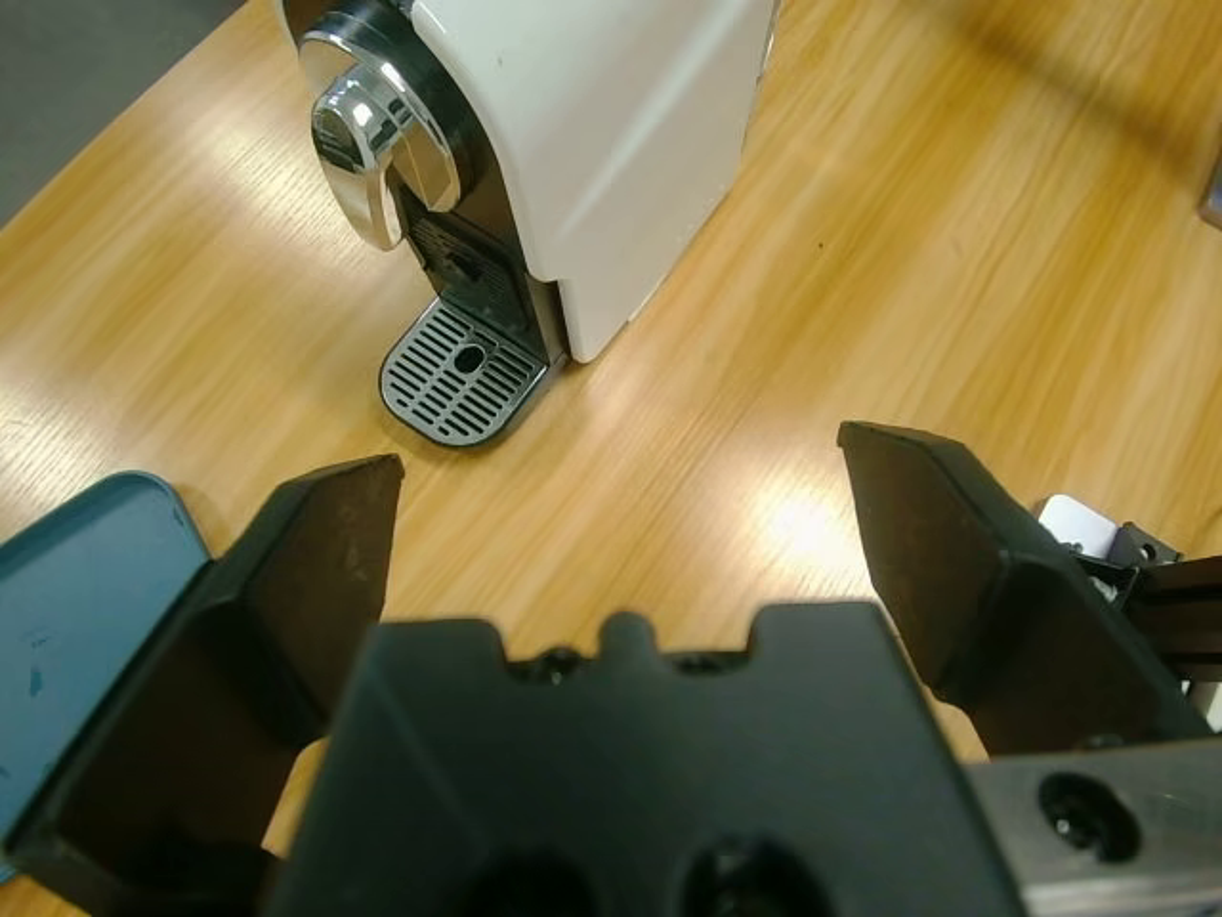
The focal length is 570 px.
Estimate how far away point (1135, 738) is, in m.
0.059
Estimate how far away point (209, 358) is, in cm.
36.3
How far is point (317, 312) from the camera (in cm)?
37.1
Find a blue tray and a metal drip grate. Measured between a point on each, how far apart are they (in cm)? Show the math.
Blue tray: at (90, 577), depth ≈ 32.5 cm
Metal drip grate: at (455, 381), depth ≈ 33.0 cm
Difference across the image ≈ 24.1 cm
Depth difference = 33.0 - 32.5 = 0.5 cm
Total distance = √(difference across the image² + depth difference²) = √(24.1² + 0.5²) = 24.1 cm
